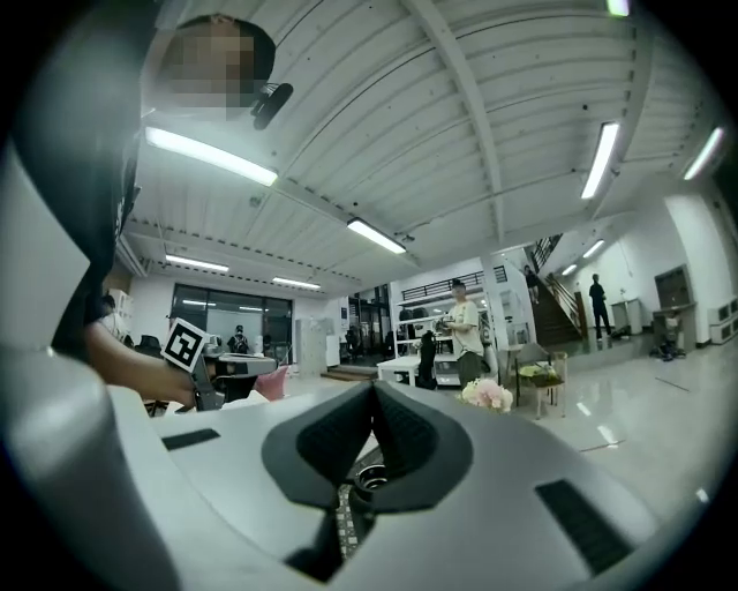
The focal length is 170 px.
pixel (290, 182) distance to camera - 1641 mm.
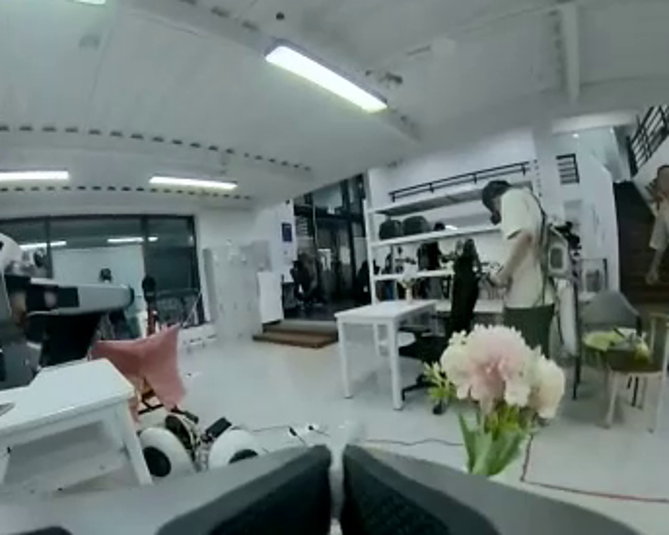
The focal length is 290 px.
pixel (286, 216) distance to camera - 6039 mm.
